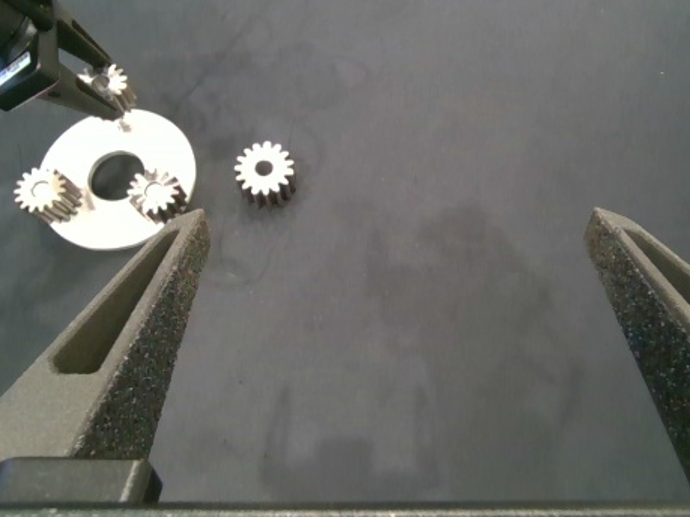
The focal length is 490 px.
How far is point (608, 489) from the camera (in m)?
0.36
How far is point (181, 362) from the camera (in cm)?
38.7
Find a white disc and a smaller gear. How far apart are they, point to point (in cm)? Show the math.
White disc: pixel (107, 226), depth ≈ 41.4 cm
Smaller gear: pixel (157, 194), depth ≈ 39.8 cm
Gap in the image plane ≈ 5.5 cm
Depth gap = 41.4 − 39.8 = 1.6 cm
Straight-line distance = √(gap in the image plane² + depth gap²) = √(5.5² + 1.6²) = 5.7 cm
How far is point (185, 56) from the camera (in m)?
0.48
